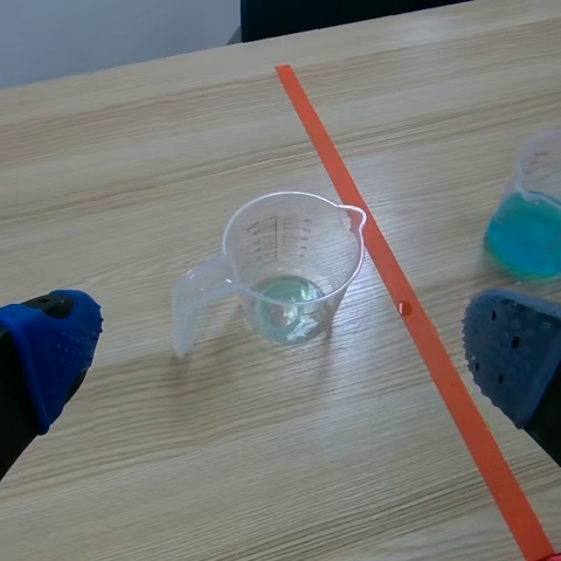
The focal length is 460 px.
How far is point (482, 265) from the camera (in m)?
0.391
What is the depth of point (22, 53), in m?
0.852
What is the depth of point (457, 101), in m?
0.507
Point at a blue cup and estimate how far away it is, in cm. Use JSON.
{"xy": [538, 221], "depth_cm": 33.5}
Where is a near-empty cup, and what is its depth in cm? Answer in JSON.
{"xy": [285, 274], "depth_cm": 39.0}
